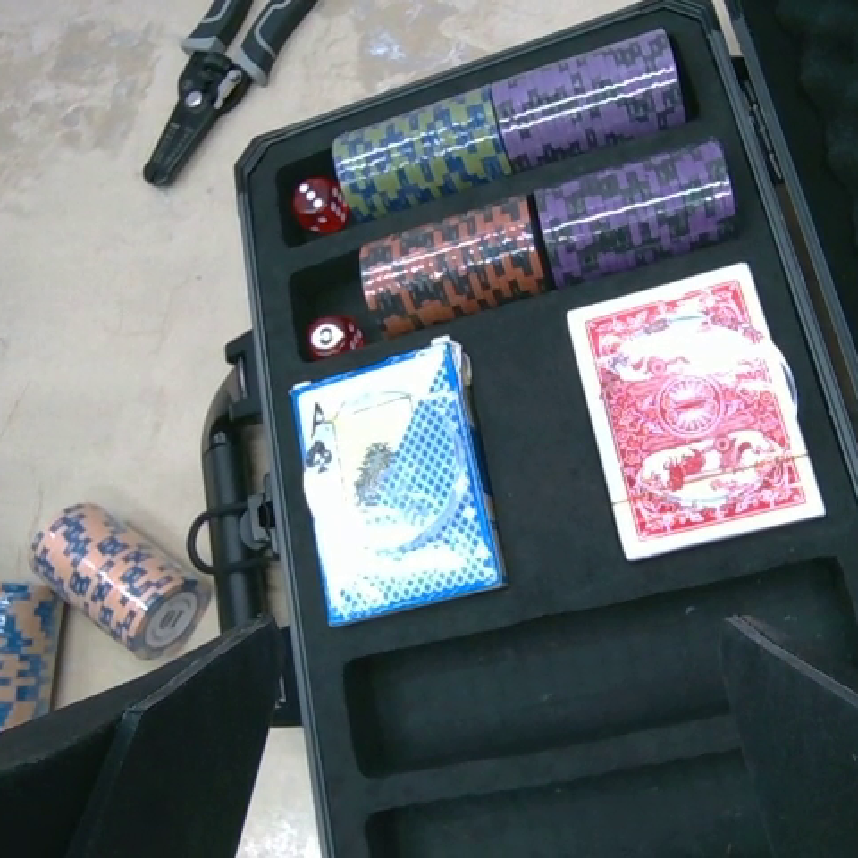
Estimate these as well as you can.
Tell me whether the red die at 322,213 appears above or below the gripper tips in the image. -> above
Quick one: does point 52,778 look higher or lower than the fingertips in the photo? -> lower
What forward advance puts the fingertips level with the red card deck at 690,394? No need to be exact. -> roughly 5 in
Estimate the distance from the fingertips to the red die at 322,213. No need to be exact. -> roughly 9 in
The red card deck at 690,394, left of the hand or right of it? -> right
